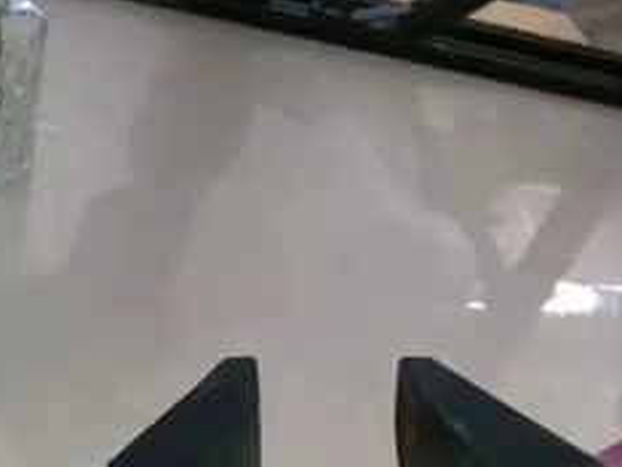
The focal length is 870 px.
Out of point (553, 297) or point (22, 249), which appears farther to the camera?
point (553, 297)

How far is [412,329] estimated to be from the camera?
45.6 cm

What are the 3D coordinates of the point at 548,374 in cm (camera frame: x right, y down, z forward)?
(12.4, 7.4, 46.3)

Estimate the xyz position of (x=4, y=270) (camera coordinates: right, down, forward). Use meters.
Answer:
(-0.145, 0.018, 0.399)

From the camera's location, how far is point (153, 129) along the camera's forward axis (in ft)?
1.746

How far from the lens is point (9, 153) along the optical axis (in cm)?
43.3

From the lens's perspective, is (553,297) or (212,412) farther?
(553,297)

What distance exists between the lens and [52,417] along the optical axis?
13.54 inches

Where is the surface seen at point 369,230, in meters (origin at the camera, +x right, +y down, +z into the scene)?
(0.033, -0.001, 0.515)

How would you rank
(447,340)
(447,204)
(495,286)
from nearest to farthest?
(447,340)
(495,286)
(447,204)

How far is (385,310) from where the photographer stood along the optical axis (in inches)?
18.18

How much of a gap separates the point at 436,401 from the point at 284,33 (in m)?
0.630

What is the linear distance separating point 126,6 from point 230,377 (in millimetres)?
597

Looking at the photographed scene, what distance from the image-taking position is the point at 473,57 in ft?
2.408

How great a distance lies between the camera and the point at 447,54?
0.727 m

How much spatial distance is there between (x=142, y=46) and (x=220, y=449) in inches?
22.16

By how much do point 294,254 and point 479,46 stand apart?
0.355 m

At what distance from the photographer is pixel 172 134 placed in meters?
0.533

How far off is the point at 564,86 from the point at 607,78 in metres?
0.050

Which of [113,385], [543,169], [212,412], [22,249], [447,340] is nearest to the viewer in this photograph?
[212,412]

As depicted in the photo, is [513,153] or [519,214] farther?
[513,153]

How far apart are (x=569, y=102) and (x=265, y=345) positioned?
0.451m

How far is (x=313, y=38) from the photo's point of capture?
702 millimetres
